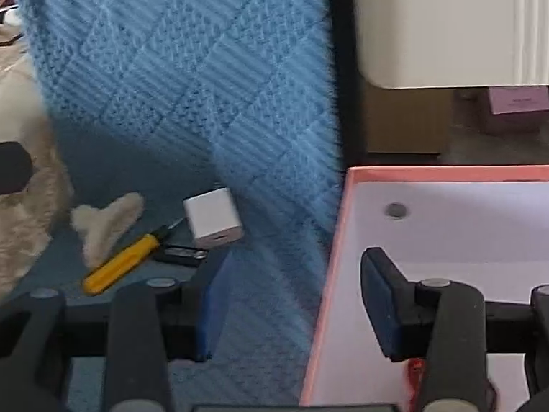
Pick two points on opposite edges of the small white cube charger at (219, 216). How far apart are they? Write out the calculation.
True span: about 5.6 cm
Edge pixels: (188, 227), (237, 211)
Apparent span = sqrt((237 - 188)^2 + (227 - 211)^2) = 52 px
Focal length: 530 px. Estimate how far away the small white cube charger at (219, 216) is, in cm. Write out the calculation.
Depth = focal length * true span / apparent span = 530 * 5.6 / 52 = 57.1 cm
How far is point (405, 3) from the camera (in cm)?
40.4
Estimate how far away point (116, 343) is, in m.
0.071
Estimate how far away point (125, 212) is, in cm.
58.8
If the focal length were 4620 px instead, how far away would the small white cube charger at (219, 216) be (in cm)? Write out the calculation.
Depth = focal length * true span / apparent span = 4620 * 5.6 / 52 = 497.5 cm
